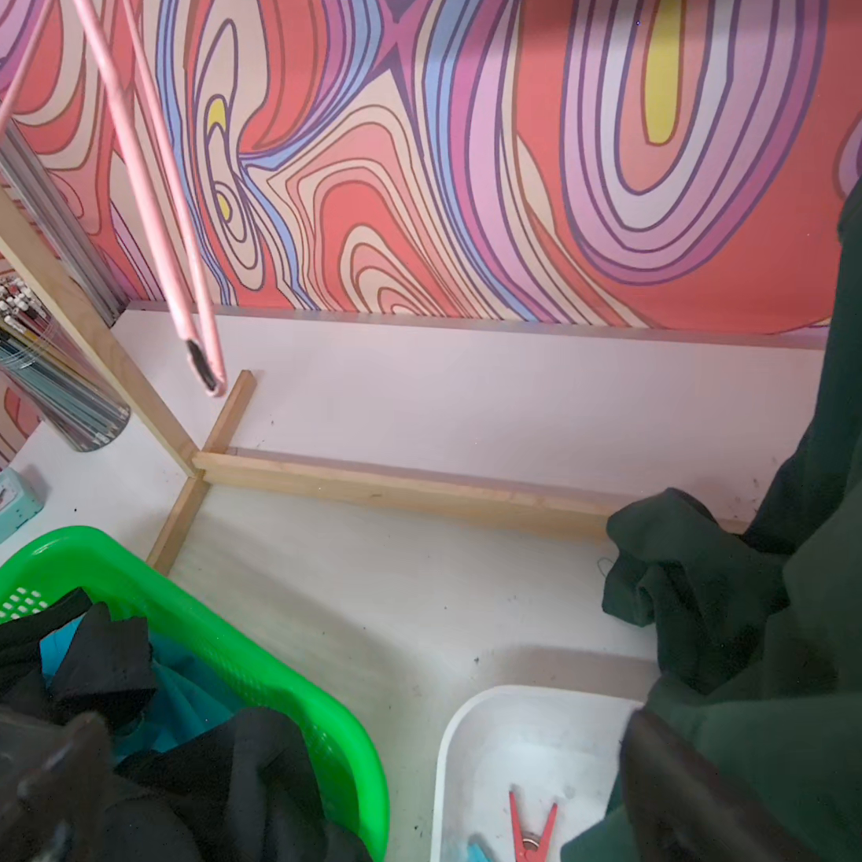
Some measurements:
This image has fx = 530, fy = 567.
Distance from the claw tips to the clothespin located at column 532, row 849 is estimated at 0.335 m.
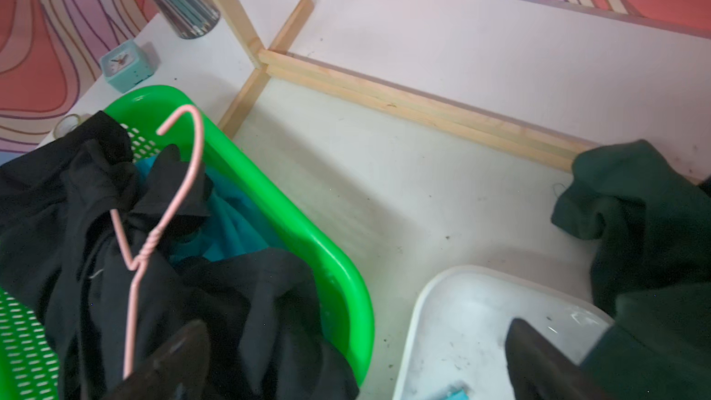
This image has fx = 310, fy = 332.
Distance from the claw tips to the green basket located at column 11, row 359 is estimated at 0.360 m.
